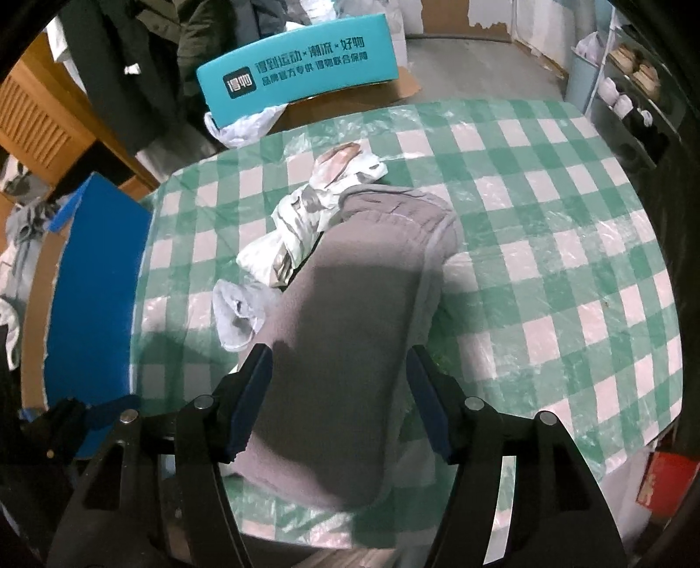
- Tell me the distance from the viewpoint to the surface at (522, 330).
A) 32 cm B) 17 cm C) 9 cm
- B
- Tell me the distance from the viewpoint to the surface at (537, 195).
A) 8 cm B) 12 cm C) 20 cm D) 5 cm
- C
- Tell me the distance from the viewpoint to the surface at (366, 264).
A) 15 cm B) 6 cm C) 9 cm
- A
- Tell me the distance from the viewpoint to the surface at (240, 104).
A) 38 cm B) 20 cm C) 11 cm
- A
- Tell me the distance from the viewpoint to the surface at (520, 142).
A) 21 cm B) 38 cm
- A
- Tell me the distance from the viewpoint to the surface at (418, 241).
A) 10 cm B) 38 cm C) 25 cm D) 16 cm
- D
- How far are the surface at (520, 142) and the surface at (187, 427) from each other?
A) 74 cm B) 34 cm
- B
